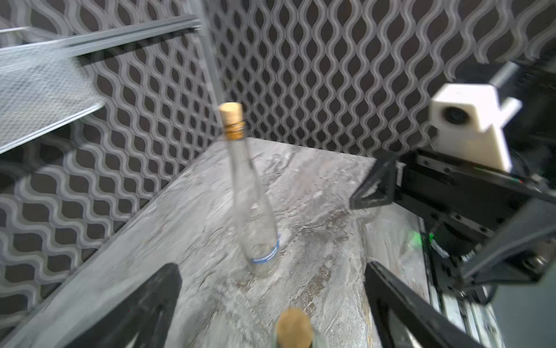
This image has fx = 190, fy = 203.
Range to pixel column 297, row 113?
28.7 inches

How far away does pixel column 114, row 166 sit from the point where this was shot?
20.8 inches

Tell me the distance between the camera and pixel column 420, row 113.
21.7 inches

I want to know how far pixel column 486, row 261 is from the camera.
5.1 inches

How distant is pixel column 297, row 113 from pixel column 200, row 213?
18.2 inches

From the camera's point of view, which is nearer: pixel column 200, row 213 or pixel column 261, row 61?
Pixel column 200, row 213

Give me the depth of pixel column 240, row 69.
28.5 inches

